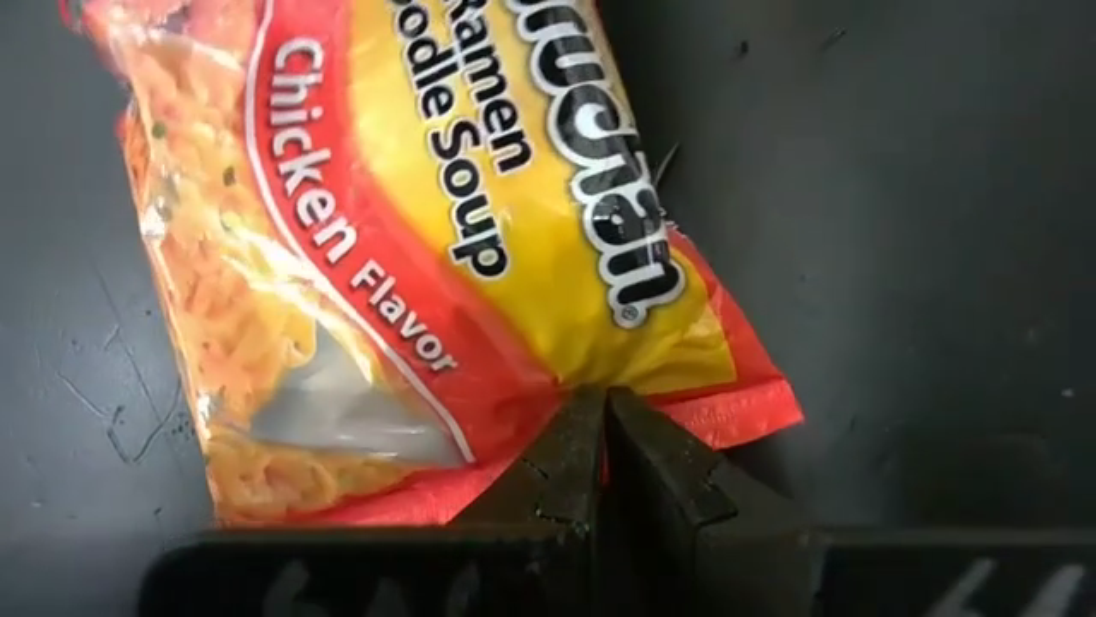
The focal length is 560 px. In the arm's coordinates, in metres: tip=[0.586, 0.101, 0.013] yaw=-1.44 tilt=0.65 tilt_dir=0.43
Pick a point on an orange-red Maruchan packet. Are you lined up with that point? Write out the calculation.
Orange-red Maruchan packet: at (423, 264)
Going straight down, the gripper lands at: (606, 411)
Gap right in the image ≈ -0.027 m
Gap up in the image ≈ 0.024 m
Image right, in the arm's axes = (cos(yaw), sin(yaw)) = (cos(-1.44), sin(-1.44)) = (0.130, -0.991)
Image up, in the arm's axes = (-sin(yaw), cos(yaw)) = (0.991, 0.130)
Move = gap right × image right + gap up × image up = -0.027 × (0.130, -0.991) + 0.024 × (0.991, 0.130) = (0.020, 0.030) m
Target = tip + move = (0.586, 0.101) + (0.020, 0.030) = (0.606, 0.131) m
Distance to move = √(0.020² + 0.030²) = 0.036 m
Lined up (within 0.02 m)? 0.036 ≥ 0.02, so no
